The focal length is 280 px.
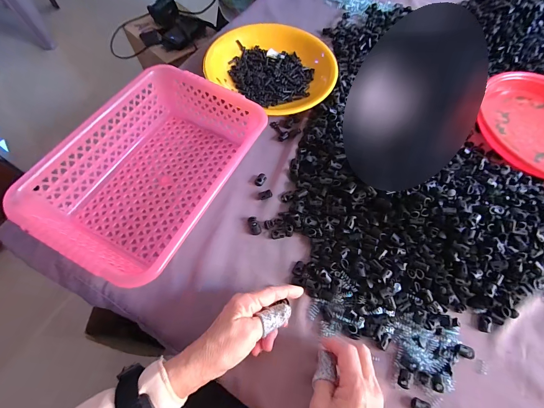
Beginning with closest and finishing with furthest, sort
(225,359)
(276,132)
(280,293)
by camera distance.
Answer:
(225,359) → (280,293) → (276,132)

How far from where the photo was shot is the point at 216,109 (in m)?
0.455

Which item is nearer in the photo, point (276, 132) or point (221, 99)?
point (221, 99)

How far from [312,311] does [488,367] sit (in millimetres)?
231

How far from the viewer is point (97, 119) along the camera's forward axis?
39.6 cm

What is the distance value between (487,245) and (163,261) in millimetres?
409

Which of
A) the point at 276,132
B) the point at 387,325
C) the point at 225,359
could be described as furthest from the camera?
the point at 276,132

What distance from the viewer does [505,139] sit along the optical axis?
496 millimetres

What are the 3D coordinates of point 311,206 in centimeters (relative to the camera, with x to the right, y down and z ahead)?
(5.8, 0.3, 41.0)

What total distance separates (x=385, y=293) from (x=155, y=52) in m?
0.973

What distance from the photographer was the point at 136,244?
1.271ft

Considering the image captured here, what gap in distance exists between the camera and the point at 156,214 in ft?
1.348

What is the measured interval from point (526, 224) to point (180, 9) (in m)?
1.173

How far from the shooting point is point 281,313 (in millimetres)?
310

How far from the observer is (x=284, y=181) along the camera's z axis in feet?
1.453

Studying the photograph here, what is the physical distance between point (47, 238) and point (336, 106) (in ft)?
1.538

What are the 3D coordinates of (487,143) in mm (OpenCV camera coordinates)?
(388, -109, 500)

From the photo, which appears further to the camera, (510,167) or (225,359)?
(510,167)

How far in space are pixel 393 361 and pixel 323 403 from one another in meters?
0.124

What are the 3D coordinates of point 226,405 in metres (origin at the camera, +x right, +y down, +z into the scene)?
(-0.061, 0.271, 0.373)

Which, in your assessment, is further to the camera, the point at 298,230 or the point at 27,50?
the point at 27,50

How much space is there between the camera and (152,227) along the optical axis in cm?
40.2

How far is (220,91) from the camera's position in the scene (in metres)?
0.433
